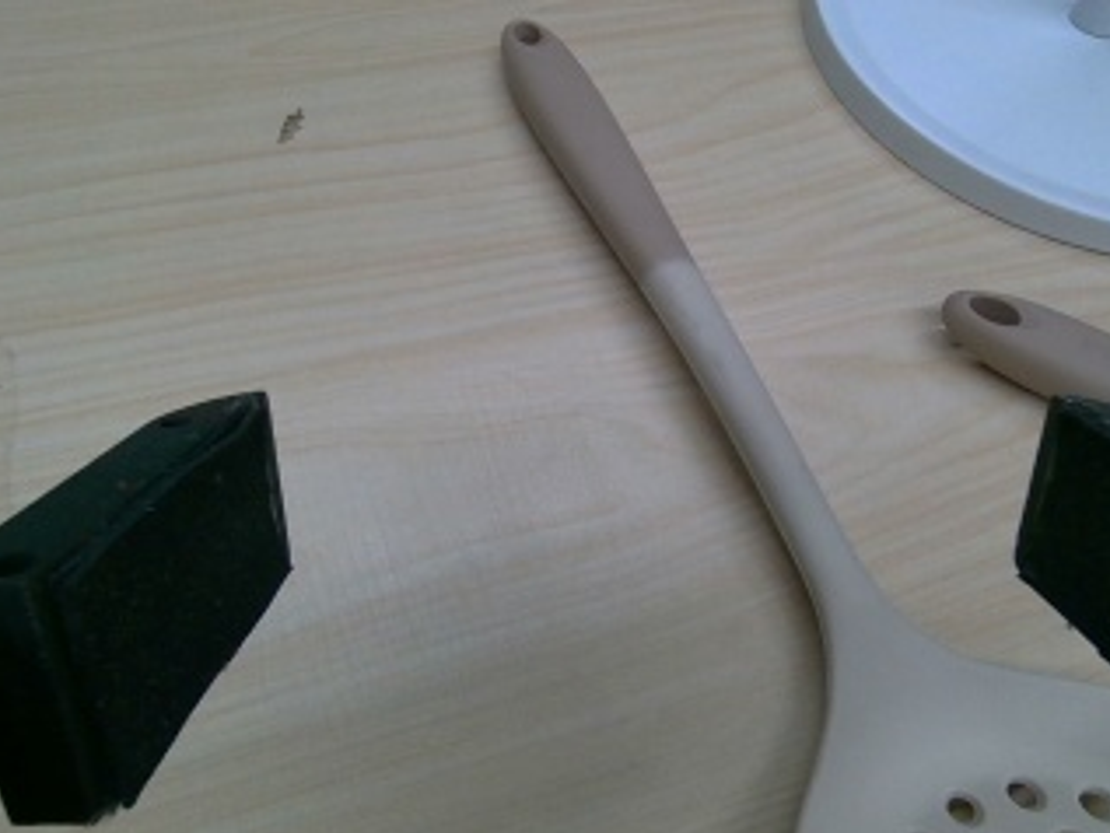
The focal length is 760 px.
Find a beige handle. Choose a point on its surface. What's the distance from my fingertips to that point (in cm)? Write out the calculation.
Where the fingertips would meet: at (665, 434), depth ≈ 11.2 cm
Beige handle: at (558, 99), depth ≈ 23.2 cm
Forward = object depth - fingertip depth = 23.2 - 11.2 = 12.0 cm
Right of the fingertips ≈ -2.2 cm
Down from the fingertips ≈ -10.0 cm
Straight-line distance = sqrt(forward^2 + right^2 + down^2) = sqrt(12.0^2 + (-2.2)^2 + (-10.0)^2) = 15.8 cm
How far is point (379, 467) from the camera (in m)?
0.187
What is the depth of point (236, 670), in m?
0.161
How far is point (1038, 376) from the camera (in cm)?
20.1
